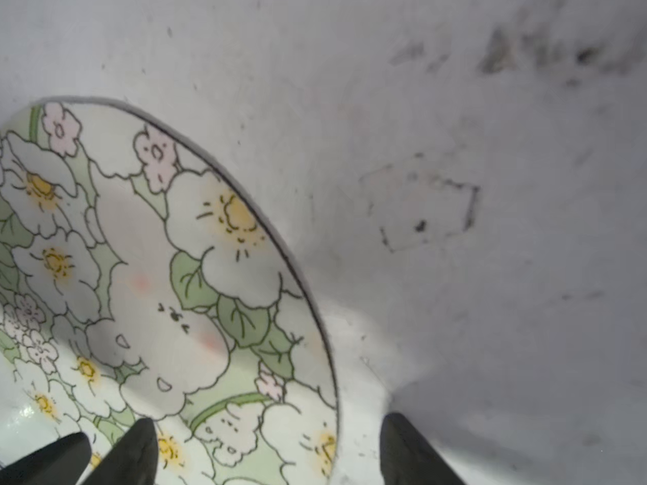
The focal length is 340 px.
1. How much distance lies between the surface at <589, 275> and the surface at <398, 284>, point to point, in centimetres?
roughly 4 centimetres
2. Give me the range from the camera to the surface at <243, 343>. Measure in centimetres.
roughly 11 centimetres
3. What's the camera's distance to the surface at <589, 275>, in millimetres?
roughly 79 millimetres
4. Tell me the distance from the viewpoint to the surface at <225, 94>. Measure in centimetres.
roughly 8 centimetres
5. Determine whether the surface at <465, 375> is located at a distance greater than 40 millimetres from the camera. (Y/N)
Y
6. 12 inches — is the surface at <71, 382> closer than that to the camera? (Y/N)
Y
